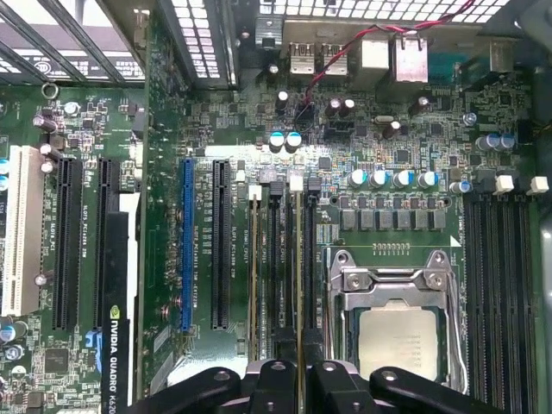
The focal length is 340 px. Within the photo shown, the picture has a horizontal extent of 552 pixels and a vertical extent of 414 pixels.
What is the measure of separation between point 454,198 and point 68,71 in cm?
22.3

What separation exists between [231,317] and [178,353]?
0.105ft

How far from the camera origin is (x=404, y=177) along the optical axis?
0.619ft

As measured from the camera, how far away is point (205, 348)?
185mm

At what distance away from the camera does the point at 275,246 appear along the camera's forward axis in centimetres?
18.8

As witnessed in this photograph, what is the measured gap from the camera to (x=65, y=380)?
18.0cm

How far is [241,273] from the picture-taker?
18.8 cm

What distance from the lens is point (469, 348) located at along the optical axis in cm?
19.2

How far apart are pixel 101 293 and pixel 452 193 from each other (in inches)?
8.00

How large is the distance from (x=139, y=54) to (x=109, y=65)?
0.027 metres

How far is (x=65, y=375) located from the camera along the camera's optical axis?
180 millimetres

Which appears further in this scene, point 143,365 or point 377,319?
point 377,319

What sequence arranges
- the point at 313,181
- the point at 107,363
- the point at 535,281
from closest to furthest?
the point at 107,363 < the point at 313,181 < the point at 535,281

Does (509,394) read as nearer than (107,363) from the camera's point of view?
No

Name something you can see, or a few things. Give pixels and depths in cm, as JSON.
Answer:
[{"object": "silver-framed processor socket", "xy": [398, 323], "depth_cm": 18.5}]

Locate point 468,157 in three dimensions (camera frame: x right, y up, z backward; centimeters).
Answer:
(11.5, 3.2, -20.1)

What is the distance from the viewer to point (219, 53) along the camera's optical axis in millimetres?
158

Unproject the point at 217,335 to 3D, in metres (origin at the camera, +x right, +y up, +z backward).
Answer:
(-0.031, -0.067, -0.186)
